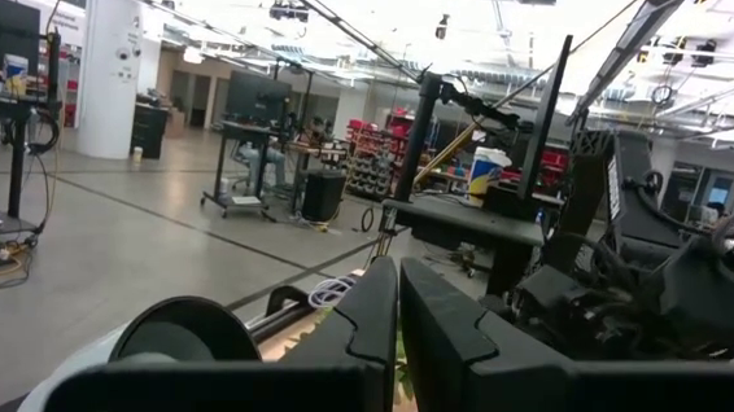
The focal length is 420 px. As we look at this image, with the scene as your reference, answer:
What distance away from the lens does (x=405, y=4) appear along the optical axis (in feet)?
15.344

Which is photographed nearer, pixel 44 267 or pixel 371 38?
pixel 44 267

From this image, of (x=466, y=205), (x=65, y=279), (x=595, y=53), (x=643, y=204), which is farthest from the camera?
(x=595, y=53)

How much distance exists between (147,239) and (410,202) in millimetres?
2388

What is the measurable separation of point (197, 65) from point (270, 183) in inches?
86.02

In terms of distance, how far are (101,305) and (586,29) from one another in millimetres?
4620

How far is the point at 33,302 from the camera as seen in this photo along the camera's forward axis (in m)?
2.025

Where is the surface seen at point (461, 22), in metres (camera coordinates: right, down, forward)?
(1.026, -2.010, 4.581)

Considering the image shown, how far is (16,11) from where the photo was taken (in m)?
2.471

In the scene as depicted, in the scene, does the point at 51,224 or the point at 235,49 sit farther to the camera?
the point at 235,49

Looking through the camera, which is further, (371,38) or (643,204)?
(371,38)

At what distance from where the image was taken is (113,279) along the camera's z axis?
2346 millimetres

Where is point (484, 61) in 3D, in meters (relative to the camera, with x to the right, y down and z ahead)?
(1.313, -1.623, 4.707)

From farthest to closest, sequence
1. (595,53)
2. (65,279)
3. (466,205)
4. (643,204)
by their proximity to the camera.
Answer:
(595,53) → (65,279) → (466,205) → (643,204)

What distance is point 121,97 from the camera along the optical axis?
4.347 m

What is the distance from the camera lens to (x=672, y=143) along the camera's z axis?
15.029ft

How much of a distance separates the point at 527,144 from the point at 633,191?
1010 mm

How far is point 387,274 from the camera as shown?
93mm

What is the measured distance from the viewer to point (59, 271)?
2340mm

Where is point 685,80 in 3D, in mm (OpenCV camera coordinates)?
(3265, -1286, 4308)

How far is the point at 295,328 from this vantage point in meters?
0.594

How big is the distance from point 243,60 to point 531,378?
5701 mm

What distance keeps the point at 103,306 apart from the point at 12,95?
60.87 inches
